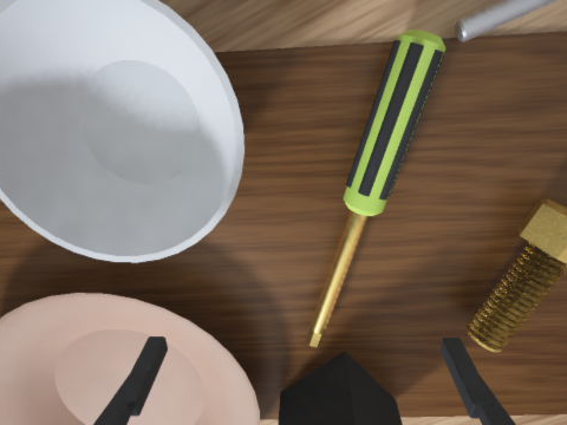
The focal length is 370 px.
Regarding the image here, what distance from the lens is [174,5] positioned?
0.513 feet

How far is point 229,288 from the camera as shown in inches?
8.05

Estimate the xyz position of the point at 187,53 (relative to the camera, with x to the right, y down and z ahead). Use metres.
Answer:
(-0.037, -0.062, 0.146)

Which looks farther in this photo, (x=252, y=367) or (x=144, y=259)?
(x=252, y=367)

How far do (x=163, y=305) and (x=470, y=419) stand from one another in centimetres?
20.5

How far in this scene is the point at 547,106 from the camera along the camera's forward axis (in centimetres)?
16.1

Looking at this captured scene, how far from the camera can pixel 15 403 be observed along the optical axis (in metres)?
0.226

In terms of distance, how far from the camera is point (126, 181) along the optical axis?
18.0 cm

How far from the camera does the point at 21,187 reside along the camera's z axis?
0.517 feet

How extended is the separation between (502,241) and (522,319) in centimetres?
3.8

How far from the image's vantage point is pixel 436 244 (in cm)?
18.8

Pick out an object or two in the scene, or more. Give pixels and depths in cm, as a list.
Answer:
- bolt [539,269]: 16.7 cm
- bowl [102,124]: 17.1 cm
- plate [92,357]: 22.2 cm
- screwdriver [382,152]: 15.2 cm

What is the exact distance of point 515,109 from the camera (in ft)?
0.531

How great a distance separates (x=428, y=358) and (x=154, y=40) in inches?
8.50

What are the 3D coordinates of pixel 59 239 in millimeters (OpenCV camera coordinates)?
(-93, 11, 157)

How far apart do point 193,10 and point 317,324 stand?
15.8 cm
